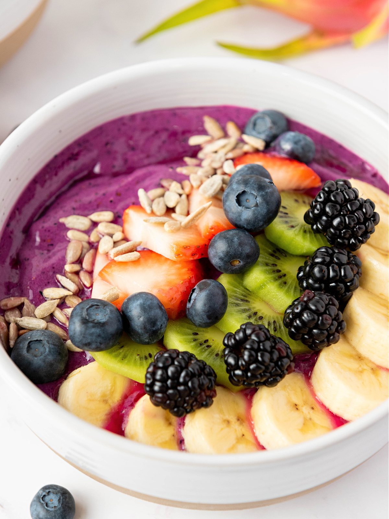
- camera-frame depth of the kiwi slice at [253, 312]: 225 mm.
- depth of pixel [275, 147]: 271 mm.
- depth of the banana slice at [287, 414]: 209 mm.
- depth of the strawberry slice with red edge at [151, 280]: 231 mm.
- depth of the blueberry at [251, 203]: 228 mm.
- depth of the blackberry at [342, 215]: 223 mm.
